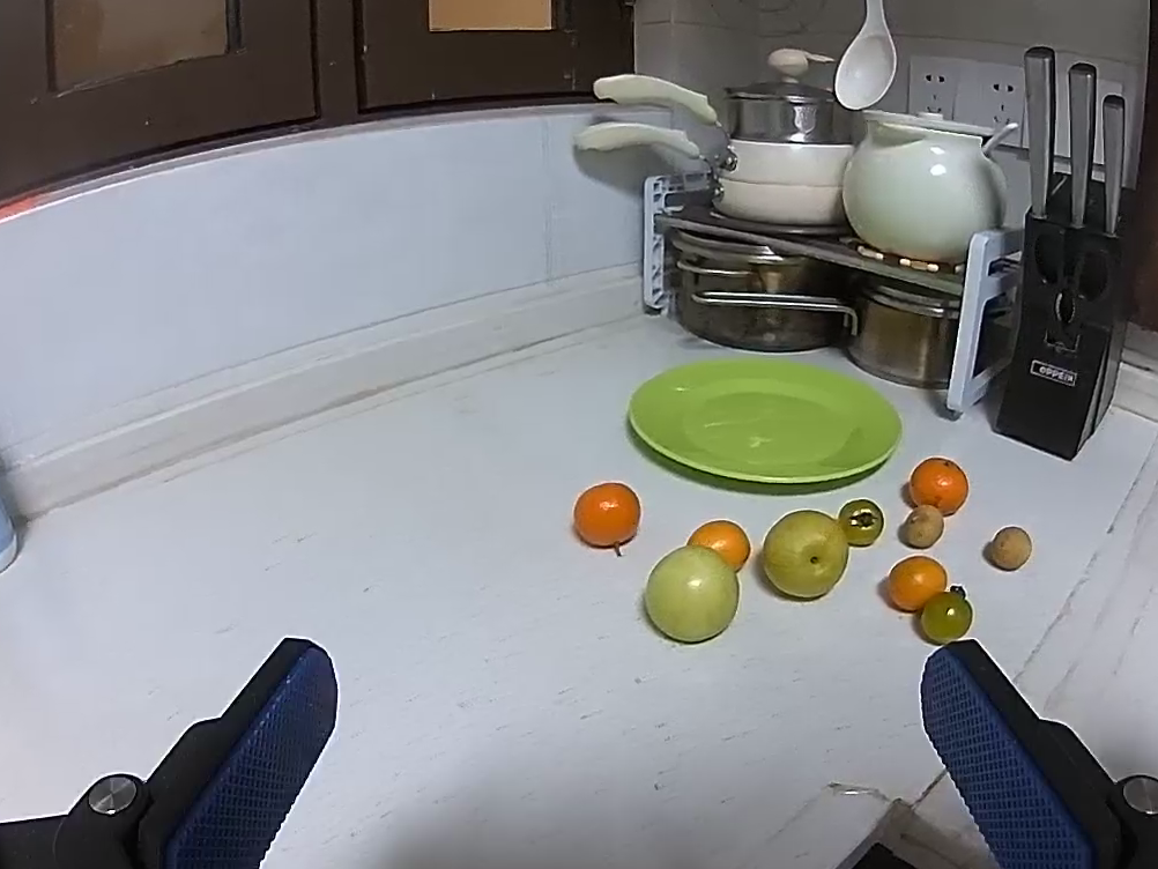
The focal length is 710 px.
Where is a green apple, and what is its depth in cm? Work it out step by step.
Pixel: (807, 547)
Endpoints: (796, 597), (813, 511)
Apparent size = √((813 − 796)² + (597 − 511)²) = 88 px
Actual size ≈ 4.9 cm
Distance from the camera = focal length × actual size / apparent size = 710 × 4.9 / 88 = 39.5 cm
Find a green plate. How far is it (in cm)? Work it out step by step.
Pixel: (774, 422)
Endpoints: (629, 408), (900, 432)
Apparent size = √((900 − 629)² + (432 − 408)²) = 272 px
Actual size ≈ 22.0 cm
Distance from the camera = focal length × actual size / apparent size = 710 × 22.0 / 272 = 57.4 cm
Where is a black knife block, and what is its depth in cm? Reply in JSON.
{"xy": [1070, 322], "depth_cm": 49.8}
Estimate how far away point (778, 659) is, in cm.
35.2
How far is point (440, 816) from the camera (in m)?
0.266
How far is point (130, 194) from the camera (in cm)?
44.7
